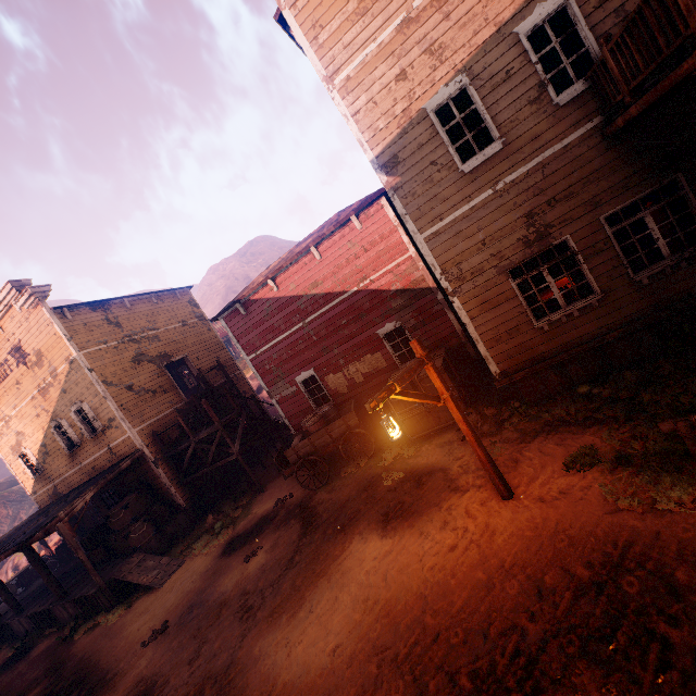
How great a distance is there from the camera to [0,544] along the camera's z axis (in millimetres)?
15219

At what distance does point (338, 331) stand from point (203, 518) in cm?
1078

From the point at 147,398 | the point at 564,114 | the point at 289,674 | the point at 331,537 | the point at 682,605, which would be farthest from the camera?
the point at 147,398

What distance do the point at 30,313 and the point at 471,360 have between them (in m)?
18.1

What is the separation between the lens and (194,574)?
1091 centimetres

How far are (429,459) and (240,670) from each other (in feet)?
19.0

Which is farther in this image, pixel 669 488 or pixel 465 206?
pixel 465 206

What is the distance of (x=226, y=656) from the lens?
266 inches

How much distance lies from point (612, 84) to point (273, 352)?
1195cm

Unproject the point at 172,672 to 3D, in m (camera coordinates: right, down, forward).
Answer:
(-3.64, 6.73, 7.21)

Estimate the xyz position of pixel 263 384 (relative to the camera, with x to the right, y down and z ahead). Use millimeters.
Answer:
(-3517, 1520, 14523)

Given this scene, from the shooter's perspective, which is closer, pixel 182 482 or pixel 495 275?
pixel 495 275

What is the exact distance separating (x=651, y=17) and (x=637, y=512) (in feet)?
21.3

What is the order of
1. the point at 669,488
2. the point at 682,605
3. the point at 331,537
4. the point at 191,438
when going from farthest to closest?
the point at 191,438 → the point at 331,537 → the point at 669,488 → the point at 682,605

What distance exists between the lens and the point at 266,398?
35844 millimetres

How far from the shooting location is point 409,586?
5.79m

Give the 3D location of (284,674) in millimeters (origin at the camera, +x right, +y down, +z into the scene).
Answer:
(-1022, 5249, 5590)

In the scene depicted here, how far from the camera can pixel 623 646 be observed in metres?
3.57

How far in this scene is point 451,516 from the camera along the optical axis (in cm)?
677

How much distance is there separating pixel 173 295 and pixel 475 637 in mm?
21216

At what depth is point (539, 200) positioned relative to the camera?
7387 millimetres

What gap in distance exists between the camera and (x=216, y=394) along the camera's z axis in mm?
17203

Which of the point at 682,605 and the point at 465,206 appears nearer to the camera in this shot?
the point at 682,605
